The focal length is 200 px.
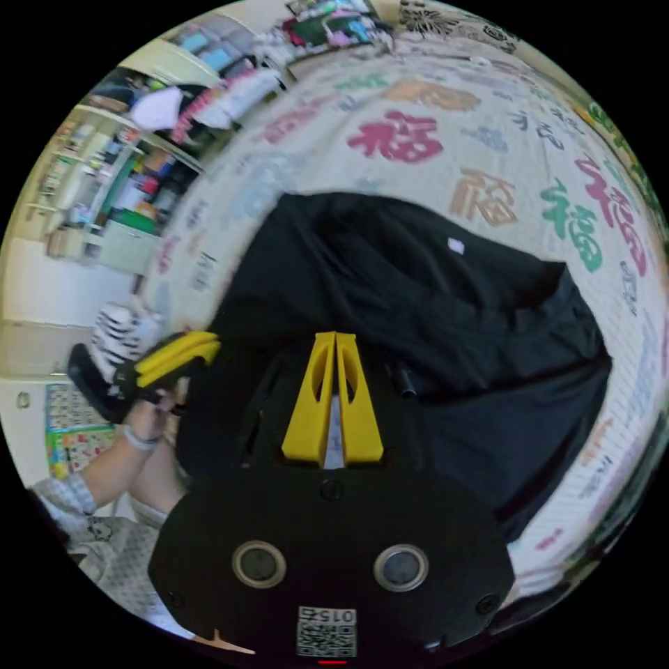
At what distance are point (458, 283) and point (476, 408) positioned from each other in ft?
0.376

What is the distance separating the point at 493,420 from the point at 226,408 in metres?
0.327

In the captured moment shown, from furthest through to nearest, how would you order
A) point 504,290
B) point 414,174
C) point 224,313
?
1. point 224,313
2. point 414,174
3. point 504,290

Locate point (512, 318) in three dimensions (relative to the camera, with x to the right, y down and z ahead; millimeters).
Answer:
(158, -20, 133)

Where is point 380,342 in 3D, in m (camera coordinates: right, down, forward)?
(0.039, 0.002, 0.174)

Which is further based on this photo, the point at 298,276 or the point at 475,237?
the point at 298,276

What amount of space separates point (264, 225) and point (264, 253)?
4.9cm

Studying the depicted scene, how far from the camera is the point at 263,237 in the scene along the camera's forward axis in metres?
0.239

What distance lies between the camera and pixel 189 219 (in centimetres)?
36.7

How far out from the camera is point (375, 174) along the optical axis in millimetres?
196

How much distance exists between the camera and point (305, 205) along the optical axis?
216 millimetres

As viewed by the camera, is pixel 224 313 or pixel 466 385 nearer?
pixel 466 385

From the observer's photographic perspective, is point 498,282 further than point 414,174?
No

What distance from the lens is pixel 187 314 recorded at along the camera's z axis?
1.020 feet

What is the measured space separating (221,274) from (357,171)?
25.9 centimetres

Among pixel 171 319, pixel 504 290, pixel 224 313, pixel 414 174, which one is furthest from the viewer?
pixel 171 319

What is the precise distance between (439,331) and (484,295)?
57 millimetres

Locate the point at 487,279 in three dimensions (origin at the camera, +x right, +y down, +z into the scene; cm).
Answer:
(13.9, -5.6, 14.4)

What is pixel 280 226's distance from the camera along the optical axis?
0.225 metres

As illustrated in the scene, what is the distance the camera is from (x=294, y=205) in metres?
0.219

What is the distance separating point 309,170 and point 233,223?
0.158 meters

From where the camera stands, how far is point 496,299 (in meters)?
0.140

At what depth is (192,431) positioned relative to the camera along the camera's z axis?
28.9 centimetres
